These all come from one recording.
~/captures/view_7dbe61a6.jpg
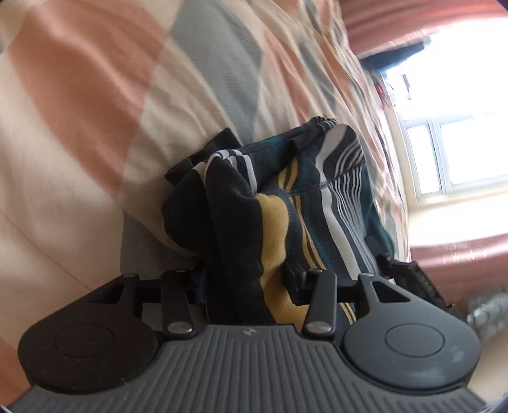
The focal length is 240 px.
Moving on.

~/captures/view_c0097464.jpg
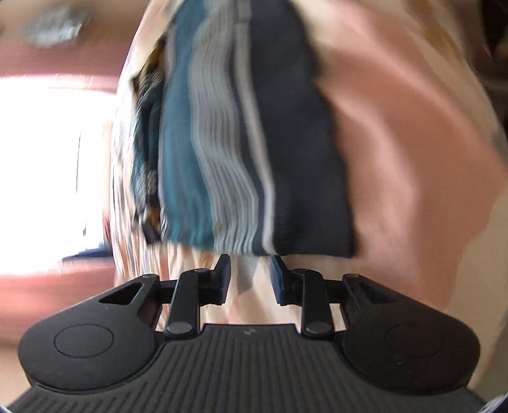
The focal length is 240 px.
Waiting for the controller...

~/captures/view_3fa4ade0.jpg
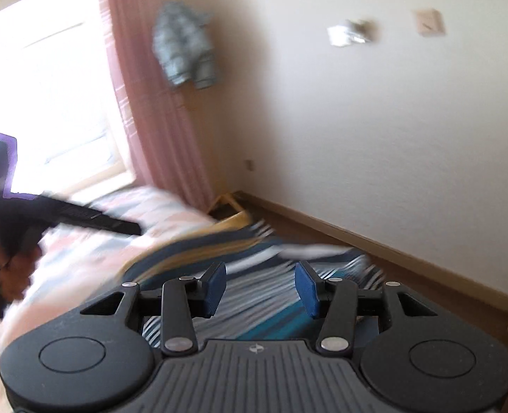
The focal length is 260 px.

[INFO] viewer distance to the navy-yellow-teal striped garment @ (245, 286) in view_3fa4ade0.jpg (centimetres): 24.3
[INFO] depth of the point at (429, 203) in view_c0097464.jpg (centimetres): 7.3
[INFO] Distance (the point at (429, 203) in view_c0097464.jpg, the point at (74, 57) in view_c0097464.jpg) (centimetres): 245.6
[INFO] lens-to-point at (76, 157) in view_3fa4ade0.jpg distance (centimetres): 209.2
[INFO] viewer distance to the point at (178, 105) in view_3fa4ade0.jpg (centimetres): 179.1
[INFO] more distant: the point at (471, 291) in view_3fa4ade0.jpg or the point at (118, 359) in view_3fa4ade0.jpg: point at (471, 291) in view_3fa4ade0.jpg
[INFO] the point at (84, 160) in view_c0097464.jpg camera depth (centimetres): 213.9
